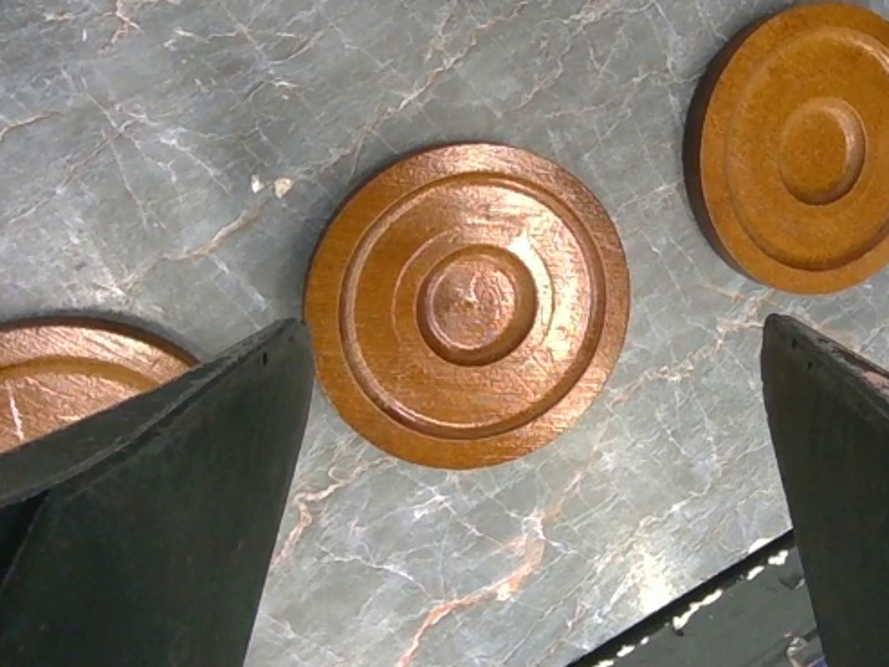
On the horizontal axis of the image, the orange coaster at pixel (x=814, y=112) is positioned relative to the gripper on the right.
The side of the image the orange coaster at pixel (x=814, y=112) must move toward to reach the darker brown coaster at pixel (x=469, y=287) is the left.
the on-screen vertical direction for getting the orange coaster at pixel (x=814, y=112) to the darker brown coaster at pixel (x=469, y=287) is down
